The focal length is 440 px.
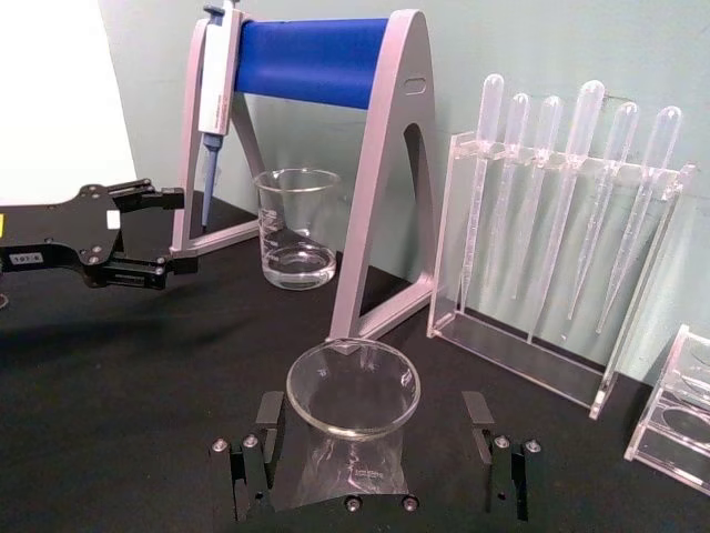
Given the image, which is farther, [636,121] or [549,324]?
[549,324]

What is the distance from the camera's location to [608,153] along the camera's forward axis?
0.289 m

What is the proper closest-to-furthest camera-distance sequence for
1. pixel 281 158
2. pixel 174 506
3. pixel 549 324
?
pixel 174 506 < pixel 549 324 < pixel 281 158

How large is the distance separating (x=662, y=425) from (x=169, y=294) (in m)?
0.454

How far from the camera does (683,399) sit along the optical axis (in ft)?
1.046

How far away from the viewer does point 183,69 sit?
70.1cm

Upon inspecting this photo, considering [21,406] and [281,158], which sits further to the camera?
[281,158]

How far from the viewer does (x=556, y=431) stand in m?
0.312

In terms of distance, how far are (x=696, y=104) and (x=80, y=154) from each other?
1.003m

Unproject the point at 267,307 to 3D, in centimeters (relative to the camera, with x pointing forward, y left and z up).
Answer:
(45.0, 8.7, -4.1)

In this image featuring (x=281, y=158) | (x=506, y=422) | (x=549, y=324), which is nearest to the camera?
(x=506, y=422)

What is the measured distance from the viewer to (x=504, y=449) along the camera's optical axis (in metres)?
0.136

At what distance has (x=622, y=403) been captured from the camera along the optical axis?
0.336 m

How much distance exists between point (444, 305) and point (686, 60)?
253mm

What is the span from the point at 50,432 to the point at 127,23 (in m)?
0.753

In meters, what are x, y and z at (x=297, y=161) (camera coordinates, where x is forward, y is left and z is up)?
(0.586, 0.073, 0.141)

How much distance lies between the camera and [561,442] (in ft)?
0.998

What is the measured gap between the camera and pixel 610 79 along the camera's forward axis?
31.1cm

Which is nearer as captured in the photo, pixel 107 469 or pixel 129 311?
pixel 107 469

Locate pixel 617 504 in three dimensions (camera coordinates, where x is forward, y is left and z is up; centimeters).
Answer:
(26.5, -16.2, -14.6)

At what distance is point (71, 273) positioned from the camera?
50.6 cm

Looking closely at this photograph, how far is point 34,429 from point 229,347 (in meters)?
0.149

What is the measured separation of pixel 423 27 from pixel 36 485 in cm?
39.9
